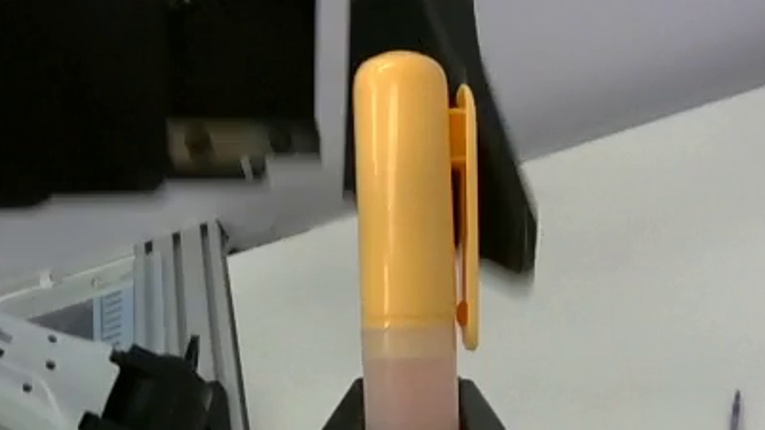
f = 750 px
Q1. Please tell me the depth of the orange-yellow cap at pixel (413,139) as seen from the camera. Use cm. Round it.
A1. 10

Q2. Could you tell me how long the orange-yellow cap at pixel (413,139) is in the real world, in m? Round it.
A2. 0.04

